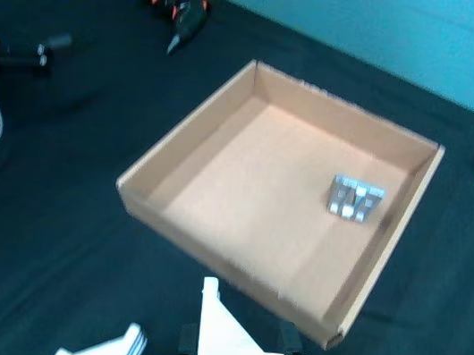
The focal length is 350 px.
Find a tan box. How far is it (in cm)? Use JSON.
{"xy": [234, 183], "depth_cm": 32.6}
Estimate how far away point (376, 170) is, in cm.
33.9
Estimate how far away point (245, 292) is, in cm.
27.1
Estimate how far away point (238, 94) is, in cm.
36.4
